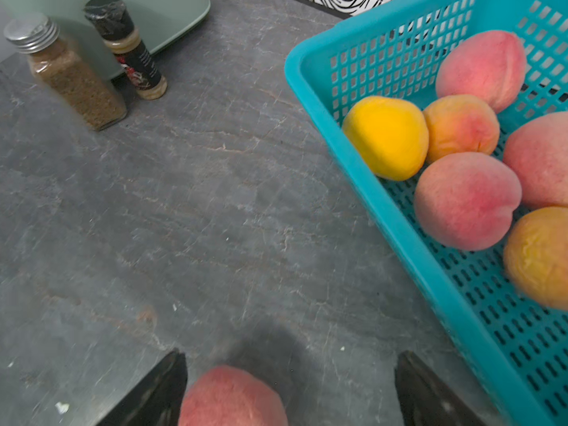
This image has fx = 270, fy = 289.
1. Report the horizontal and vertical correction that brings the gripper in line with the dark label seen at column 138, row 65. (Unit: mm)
left 186 millimetres / up 66 millimetres
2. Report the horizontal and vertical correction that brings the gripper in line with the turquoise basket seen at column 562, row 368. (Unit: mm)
right 203 millimetres / down 115 millimetres
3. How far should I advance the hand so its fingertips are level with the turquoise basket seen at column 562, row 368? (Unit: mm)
60 millimetres
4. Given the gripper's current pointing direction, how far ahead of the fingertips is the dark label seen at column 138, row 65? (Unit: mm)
282 millimetres
